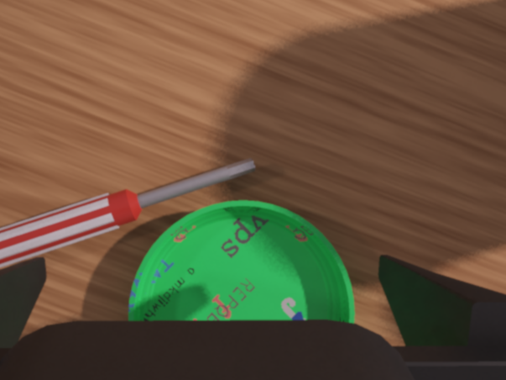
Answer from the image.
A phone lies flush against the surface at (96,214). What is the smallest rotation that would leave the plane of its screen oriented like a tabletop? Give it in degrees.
8
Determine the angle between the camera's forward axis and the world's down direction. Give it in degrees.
6
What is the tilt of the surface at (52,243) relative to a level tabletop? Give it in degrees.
51
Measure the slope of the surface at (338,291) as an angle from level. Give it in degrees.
60
